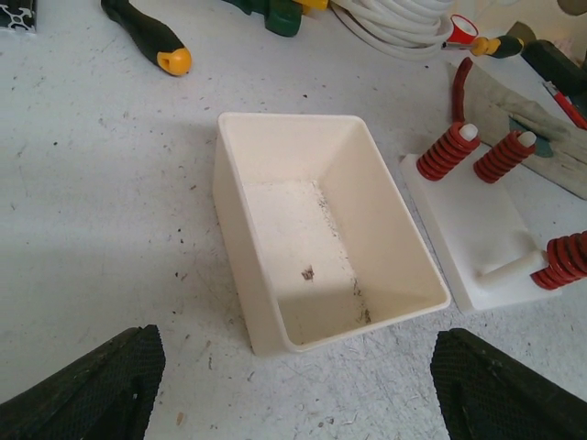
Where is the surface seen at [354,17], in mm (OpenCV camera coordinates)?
(70, -261, 448)

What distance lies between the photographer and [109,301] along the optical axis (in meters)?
0.21

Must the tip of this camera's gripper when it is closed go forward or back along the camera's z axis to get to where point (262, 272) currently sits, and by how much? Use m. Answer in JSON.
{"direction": "forward", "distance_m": 0.079}

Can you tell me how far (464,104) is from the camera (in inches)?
18.06

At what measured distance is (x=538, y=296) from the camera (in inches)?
12.59

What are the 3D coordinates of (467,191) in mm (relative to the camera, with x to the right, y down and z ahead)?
(170, -34, 360)

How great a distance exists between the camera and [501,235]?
1.131 ft

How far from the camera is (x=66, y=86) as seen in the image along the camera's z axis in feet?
0.88

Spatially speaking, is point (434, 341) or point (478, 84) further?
point (478, 84)

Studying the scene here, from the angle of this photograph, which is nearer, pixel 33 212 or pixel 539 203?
pixel 33 212

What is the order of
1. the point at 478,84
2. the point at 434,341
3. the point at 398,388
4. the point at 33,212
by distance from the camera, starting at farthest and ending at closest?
the point at 478,84 > the point at 434,341 > the point at 398,388 > the point at 33,212

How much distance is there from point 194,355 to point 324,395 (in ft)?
0.28

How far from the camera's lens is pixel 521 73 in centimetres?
59.9

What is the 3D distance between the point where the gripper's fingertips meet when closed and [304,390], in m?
0.15

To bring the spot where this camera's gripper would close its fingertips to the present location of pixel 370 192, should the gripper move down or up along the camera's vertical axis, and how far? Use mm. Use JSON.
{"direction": "up", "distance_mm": 56}

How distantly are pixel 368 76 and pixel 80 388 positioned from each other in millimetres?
434

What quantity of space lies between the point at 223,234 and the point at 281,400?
11.5 centimetres

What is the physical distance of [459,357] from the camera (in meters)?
0.08

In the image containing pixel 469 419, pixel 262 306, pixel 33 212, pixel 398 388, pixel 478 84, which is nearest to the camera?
pixel 469 419

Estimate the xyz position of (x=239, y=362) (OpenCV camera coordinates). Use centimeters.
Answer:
(-3.7, 8.5, 21.9)

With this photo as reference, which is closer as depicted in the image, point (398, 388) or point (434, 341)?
point (398, 388)

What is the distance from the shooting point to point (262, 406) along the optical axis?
21.2 cm

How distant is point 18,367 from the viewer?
18.0 centimetres

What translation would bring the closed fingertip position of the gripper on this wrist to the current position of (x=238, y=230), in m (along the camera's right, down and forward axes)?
(-0.036, -0.030, 0.112)

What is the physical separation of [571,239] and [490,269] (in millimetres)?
65

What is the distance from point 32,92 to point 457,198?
1.204 ft

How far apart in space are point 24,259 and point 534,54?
0.79m
